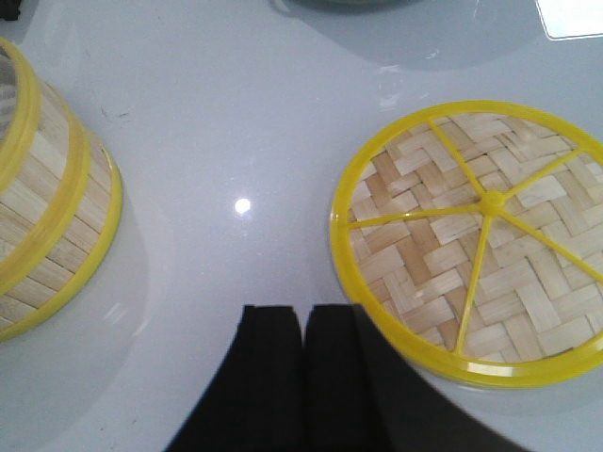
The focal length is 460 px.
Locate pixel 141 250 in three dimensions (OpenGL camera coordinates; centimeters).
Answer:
(-13.0, -3.0, -38.7)

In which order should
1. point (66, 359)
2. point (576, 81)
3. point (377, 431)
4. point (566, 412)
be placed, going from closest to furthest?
1. point (377, 431)
2. point (566, 412)
3. point (66, 359)
4. point (576, 81)

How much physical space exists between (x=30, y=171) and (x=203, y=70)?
220 mm

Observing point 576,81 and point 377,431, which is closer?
point 377,431

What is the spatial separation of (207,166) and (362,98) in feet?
0.506

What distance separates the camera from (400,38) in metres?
0.455

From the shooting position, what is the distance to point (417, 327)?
0.304m

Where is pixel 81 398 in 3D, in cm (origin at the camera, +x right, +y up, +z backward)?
(-15.6, -13.2, -33.7)

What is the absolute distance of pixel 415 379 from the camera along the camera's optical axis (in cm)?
8.6

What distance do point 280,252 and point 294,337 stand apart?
0.862ft

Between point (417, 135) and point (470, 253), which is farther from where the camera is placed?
point (417, 135)

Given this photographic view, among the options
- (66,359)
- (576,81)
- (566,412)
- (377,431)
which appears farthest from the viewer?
(576,81)

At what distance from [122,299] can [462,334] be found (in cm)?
25.3

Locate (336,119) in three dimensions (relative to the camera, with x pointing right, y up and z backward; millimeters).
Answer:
(35, 87, -421)

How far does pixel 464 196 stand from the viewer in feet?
1.064

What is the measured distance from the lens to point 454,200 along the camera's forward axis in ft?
1.065

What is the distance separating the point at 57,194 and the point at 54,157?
26 mm

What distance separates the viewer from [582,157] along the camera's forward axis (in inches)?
13.45

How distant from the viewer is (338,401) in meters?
0.086

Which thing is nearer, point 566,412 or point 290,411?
point 290,411

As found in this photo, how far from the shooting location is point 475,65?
42.7 centimetres

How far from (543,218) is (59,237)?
1.106 feet

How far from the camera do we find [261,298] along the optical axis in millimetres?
353
